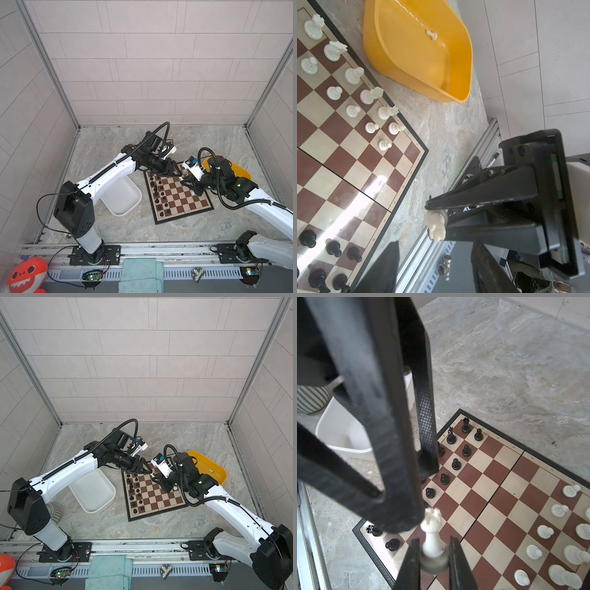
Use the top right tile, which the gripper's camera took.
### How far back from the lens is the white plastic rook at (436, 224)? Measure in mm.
111 mm

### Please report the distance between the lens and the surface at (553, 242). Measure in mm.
112 mm

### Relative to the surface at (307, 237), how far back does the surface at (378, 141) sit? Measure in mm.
83 mm

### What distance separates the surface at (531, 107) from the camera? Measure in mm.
609 mm

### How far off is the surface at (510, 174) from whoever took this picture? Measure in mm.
115 mm

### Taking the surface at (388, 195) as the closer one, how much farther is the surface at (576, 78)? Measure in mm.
221 mm

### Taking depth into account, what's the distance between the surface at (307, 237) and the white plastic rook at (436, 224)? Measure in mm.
188 mm

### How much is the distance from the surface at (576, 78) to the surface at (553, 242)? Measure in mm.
555 mm

